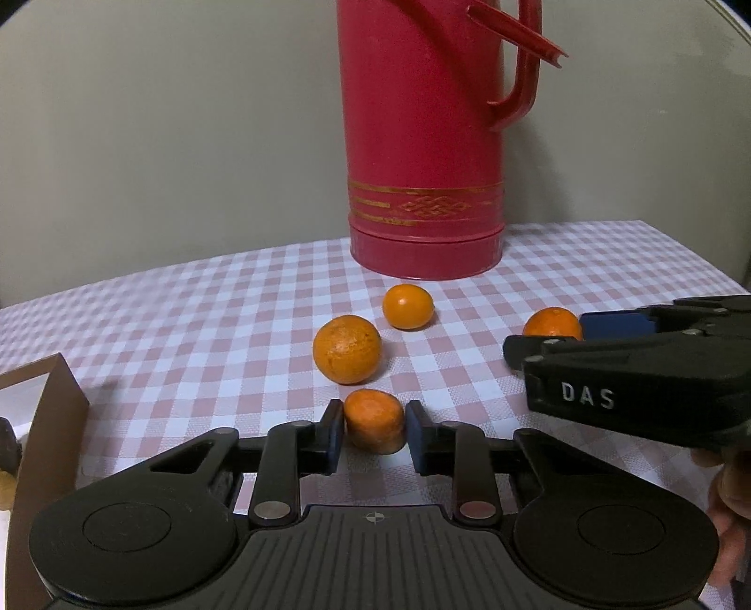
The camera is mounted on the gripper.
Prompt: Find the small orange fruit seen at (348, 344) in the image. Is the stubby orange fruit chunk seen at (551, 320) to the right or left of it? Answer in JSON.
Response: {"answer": "right"}

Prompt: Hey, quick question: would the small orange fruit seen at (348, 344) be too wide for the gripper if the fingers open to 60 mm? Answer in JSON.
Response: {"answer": false}

